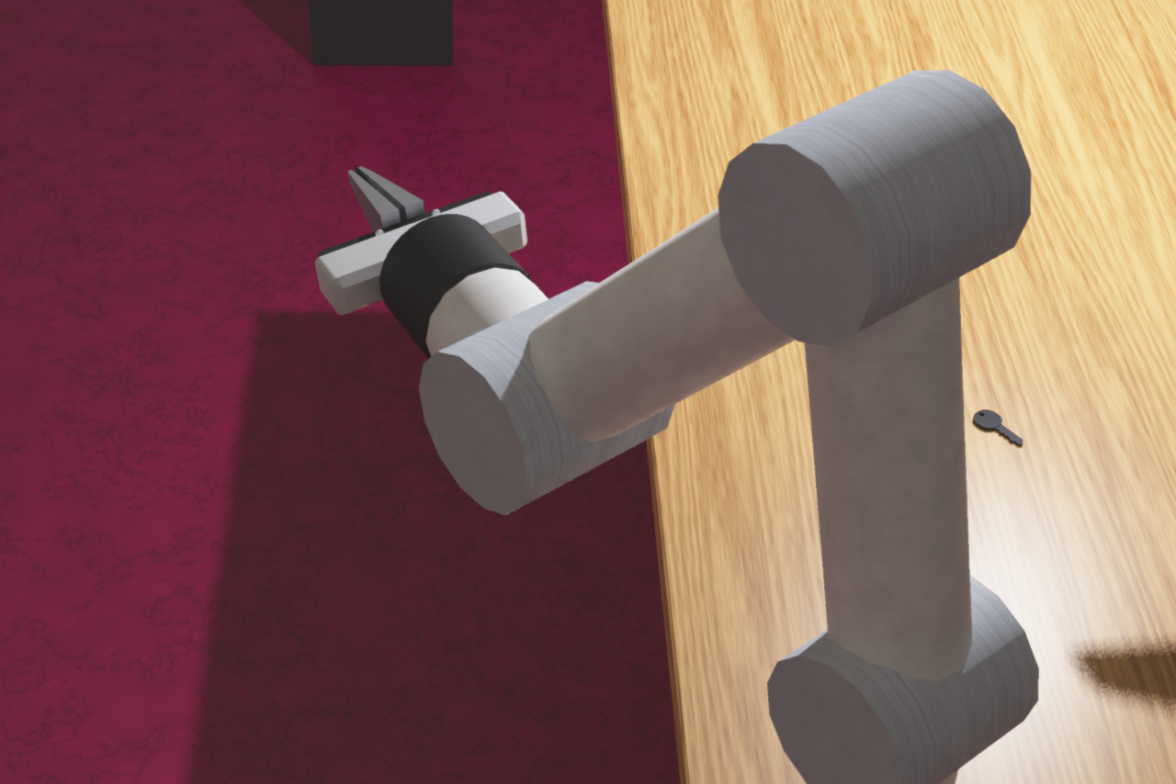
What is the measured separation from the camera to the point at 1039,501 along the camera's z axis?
49.95 inches

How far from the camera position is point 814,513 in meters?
1.253

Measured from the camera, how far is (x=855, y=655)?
0.841 m

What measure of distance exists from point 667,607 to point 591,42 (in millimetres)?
2115

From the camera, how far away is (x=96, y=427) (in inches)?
94.10

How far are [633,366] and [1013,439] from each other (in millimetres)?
548

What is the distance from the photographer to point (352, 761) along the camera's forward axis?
199.4 cm

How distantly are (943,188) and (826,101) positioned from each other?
3.113 ft

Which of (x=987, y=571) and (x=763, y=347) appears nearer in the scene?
(x=763, y=347)

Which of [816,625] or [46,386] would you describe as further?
[46,386]

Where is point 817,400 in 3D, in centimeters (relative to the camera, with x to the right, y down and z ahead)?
(9.5, 0.4, 79.3)

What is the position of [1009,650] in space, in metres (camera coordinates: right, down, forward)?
(0.190, 0.117, 0.862)

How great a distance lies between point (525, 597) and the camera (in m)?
2.186

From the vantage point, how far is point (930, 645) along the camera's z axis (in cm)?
83.1

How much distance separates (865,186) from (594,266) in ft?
6.504

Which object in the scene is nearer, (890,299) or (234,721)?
(890,299)

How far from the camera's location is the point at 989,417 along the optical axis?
1.330 metres
